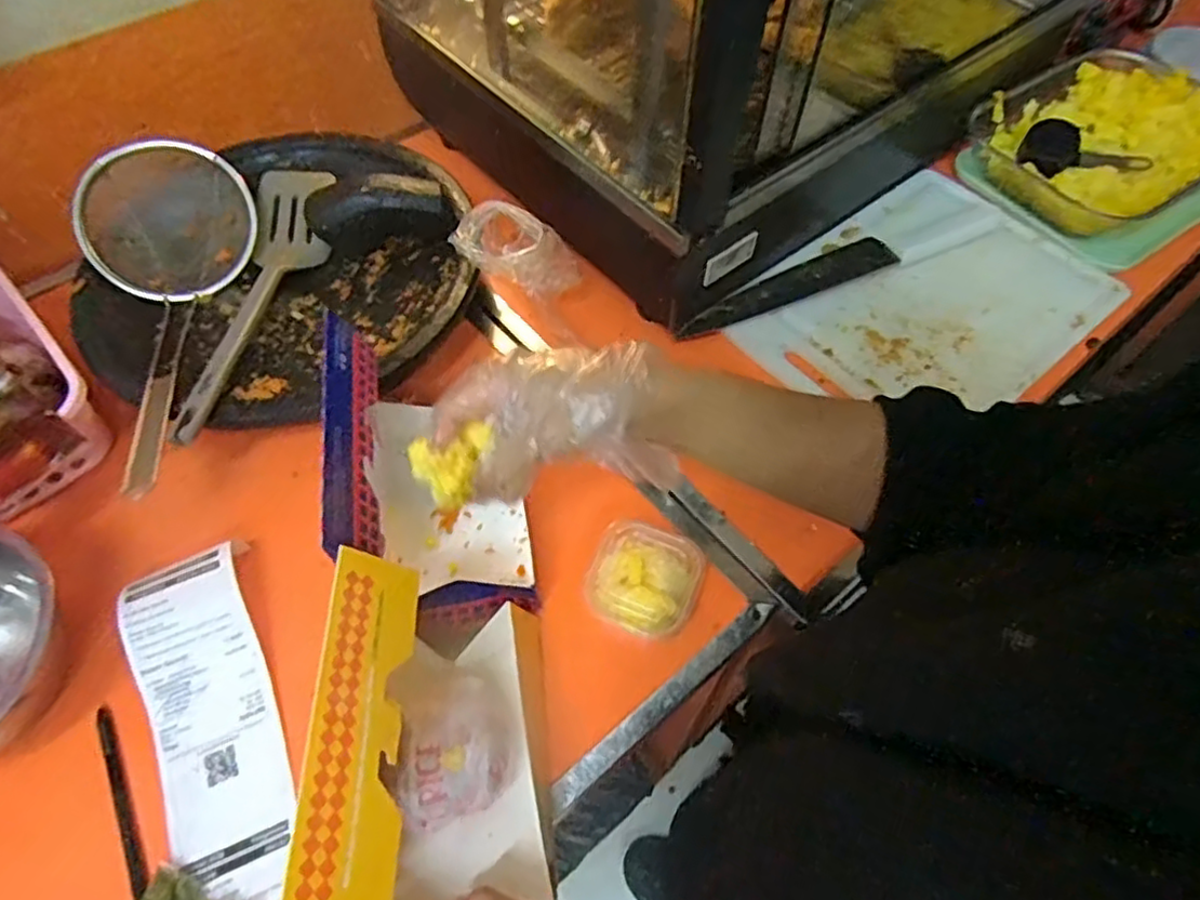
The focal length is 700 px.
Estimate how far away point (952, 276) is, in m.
0.657
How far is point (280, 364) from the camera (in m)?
0.590
